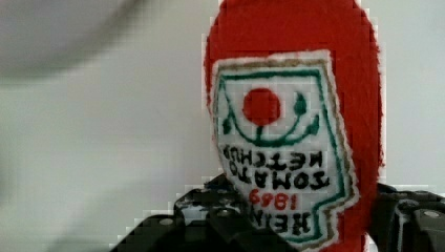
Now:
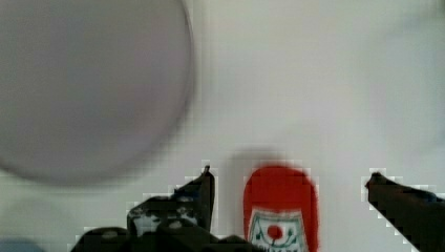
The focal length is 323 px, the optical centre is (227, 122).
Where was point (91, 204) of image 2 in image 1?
out of view
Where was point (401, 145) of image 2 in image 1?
out of view
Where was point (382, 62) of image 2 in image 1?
out of view
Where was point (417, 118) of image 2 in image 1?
out of view
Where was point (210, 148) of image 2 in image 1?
out of view
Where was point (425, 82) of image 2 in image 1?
out of view
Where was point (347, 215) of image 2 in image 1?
out of view
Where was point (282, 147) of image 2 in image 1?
out of view
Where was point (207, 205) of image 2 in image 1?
on the gripper
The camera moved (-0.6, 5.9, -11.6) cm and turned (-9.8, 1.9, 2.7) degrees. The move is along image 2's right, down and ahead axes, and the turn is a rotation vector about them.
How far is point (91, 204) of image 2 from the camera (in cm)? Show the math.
Match in image 1: out of view, so can't triangulate
Estimated depth ≈ 33.5 cm
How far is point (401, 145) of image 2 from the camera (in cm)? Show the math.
Match in image 1: out of view, so can't triangulate
Estimated depth ≈ 30.9 cm
